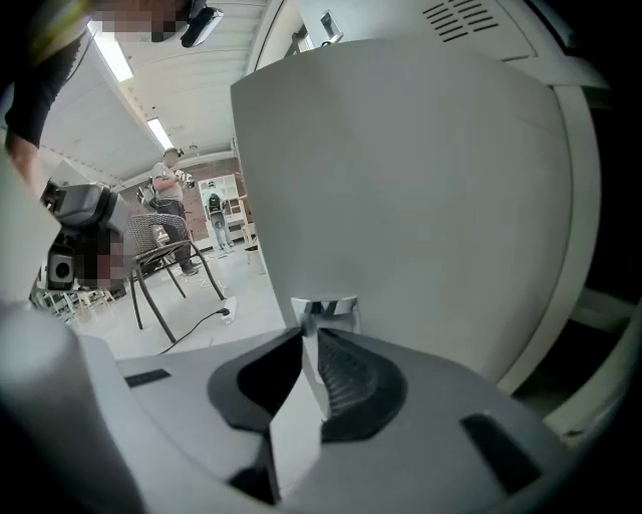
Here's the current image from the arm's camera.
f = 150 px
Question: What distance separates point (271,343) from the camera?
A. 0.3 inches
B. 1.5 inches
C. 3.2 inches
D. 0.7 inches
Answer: C.

